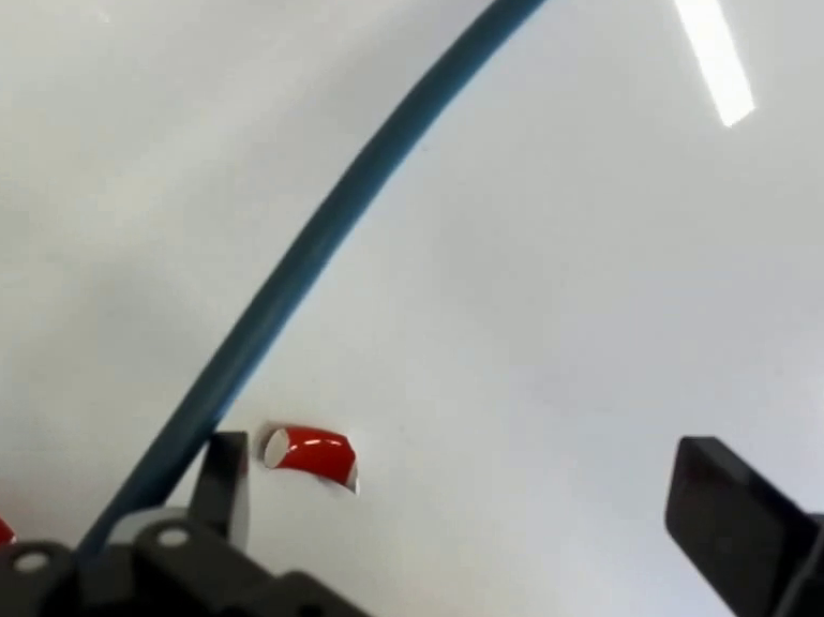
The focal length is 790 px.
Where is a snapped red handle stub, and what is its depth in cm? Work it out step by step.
Location: (310, 450)
Endpoints: (268, 441), (356, 465)
Apparent span = sqrt((356 - 268)**2 + (465 - 441)**2) = 91 px
Real span ~ 3.4 cm
Depth = focal length * real span / apparent span = 790 * 3.4 / 91 = 29.5 cm
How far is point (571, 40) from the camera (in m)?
0.235
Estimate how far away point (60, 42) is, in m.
0.206
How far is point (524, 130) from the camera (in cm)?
24.5
